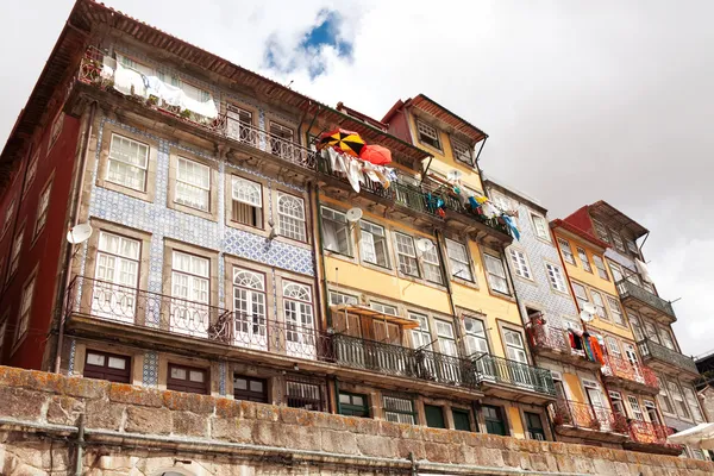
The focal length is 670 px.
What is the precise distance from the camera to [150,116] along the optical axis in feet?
50.6

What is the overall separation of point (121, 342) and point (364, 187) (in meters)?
9.12

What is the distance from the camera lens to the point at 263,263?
15906 millimetres

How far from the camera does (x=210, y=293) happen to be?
571 inches

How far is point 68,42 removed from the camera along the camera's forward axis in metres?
16.5

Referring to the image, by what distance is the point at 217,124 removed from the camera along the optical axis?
16922 mm

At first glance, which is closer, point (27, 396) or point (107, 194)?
point (27, 396)

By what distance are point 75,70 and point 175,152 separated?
3.67 meters

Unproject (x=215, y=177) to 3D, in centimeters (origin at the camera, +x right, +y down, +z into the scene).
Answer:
(-342, -146, 1628)

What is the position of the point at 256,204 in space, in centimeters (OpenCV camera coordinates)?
(-252, -85, 1681)

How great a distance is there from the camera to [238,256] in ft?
50.9

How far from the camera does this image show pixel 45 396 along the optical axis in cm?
620

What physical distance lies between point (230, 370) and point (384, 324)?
5.07 meters

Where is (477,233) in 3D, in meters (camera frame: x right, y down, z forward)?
(4.13, -0.14, 22.95)

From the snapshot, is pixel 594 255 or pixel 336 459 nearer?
pixel 336 459

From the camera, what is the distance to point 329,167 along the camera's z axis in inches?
747

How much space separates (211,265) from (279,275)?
73.0 inches

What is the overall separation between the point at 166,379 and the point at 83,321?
1986 millimetres

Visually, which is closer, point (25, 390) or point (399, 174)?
point (25, 390)

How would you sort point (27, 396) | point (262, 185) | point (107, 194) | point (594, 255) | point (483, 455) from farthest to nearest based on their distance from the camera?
point (594, 255), point (262, 185), point (107, 194), point (483, 455), point (27, 396)

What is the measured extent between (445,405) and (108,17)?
12813 mm

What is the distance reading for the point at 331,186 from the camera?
1877 cm

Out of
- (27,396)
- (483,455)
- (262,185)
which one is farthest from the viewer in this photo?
(262,185)
